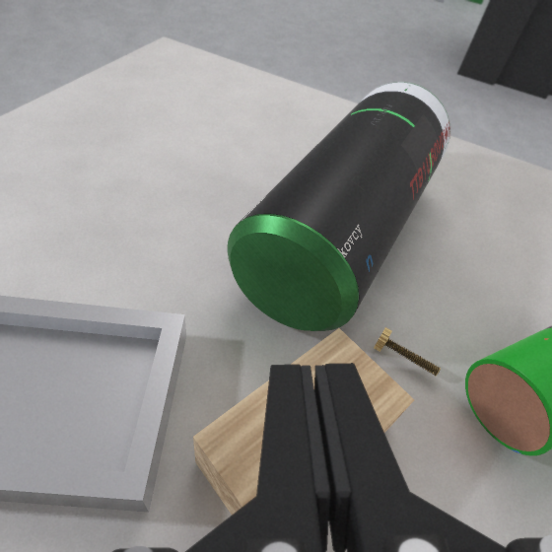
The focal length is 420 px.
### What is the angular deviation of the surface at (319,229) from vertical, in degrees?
78 deg

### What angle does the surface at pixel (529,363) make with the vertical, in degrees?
68 deg

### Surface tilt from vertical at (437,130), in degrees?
43 deg

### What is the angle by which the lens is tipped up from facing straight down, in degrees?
41 deg

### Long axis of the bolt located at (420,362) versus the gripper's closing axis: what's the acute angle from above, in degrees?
35 deg

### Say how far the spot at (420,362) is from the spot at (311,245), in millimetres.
67 millimetres

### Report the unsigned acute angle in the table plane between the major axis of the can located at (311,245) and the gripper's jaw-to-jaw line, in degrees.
59 deg

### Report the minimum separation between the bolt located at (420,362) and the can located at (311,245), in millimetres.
15 millimetres

